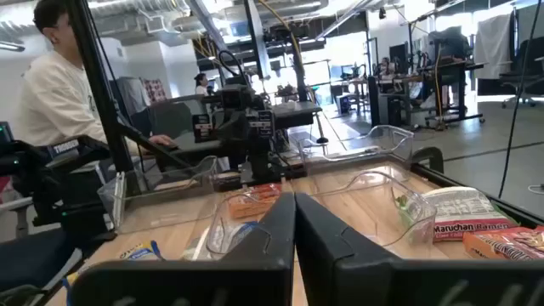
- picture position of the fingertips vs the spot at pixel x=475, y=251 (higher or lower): Higher
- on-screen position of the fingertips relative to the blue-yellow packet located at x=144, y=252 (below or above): Above
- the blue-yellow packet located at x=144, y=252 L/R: Left
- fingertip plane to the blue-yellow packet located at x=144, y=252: 25.6 centimetres
